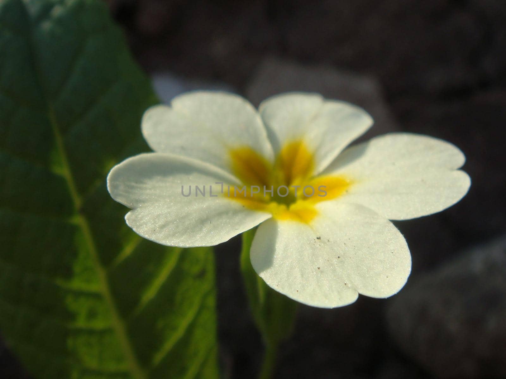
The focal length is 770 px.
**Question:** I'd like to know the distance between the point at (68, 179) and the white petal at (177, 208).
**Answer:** 2 centimeters

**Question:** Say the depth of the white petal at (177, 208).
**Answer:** 6 centimeters

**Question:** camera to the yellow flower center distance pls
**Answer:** 7 centimeters

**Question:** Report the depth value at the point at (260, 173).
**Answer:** 7 centimeters

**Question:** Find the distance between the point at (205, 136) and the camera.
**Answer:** 7 centimeters

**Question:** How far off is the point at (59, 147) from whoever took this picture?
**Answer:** 7 centimeters

